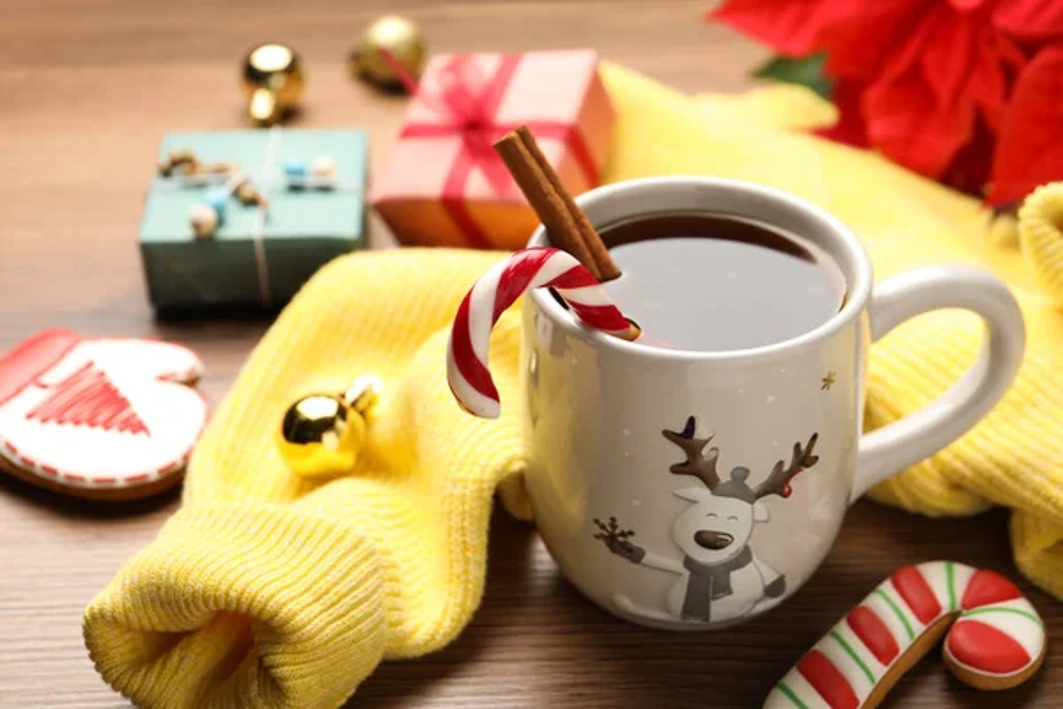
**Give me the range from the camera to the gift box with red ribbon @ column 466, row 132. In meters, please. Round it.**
approximately 0.69 m

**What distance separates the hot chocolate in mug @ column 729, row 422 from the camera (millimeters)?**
approximately 510 mm

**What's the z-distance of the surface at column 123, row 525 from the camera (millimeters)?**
approximately 593 mm

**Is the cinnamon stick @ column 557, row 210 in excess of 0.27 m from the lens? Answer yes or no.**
yes

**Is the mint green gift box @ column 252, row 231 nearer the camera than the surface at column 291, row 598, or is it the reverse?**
the surface at column 291, row 598

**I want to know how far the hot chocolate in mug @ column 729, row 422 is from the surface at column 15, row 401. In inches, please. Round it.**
approximately 9 in

